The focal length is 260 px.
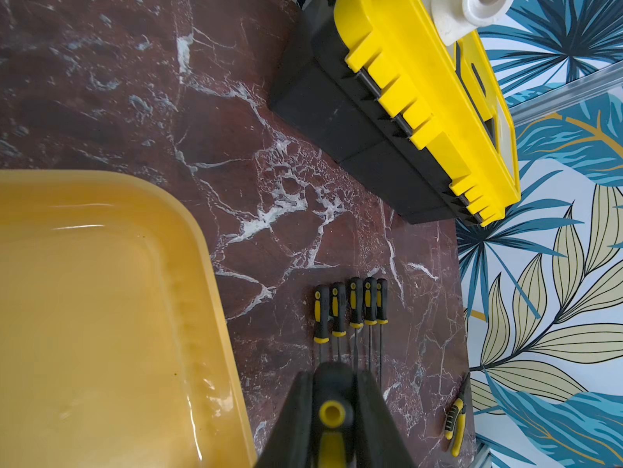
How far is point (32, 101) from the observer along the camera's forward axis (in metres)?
0.19

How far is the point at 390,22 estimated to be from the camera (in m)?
0.19

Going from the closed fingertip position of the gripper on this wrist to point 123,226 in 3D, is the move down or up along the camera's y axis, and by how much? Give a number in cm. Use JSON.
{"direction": "up", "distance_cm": 5.5}

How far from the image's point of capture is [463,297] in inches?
26.32

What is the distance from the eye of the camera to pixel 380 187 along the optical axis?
15.88 inches

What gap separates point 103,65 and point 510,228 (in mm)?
760

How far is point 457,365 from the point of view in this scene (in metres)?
0.55

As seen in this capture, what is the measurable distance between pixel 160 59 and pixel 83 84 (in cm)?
6.5

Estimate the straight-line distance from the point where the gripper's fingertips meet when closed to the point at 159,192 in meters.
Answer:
0.14

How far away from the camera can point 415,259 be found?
49.2cm

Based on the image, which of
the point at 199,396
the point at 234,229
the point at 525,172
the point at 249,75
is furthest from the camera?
the point at 525,172

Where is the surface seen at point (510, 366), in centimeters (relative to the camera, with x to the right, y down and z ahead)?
(46.5, 28.9, 57.4)

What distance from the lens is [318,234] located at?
337mm

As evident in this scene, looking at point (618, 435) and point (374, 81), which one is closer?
point (374, 81)

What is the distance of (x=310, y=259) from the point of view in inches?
12.68

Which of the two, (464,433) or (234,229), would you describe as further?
(464,433)

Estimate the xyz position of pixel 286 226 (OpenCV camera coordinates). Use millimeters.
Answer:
(-27, -8, 306)

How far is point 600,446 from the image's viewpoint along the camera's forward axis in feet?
1.48

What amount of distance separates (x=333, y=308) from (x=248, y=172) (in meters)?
0.18

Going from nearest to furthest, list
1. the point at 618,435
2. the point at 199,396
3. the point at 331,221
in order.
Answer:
the point at 199,396 → the point at 331,221 → the point at 618,435

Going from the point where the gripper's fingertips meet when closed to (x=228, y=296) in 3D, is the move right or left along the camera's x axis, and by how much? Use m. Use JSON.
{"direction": "left", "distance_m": 0.084}

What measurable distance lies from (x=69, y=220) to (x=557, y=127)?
830 mm

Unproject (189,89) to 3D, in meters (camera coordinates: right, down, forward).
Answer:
(-0.114, -0.126, 0.255)

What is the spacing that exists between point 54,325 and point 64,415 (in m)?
0.05

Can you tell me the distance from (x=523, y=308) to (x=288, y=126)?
63.5 cm

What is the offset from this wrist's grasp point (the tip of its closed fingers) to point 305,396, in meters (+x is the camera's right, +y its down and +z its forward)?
(-0.010, -0.005, -0.016)

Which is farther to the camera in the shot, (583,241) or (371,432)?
(583,241)
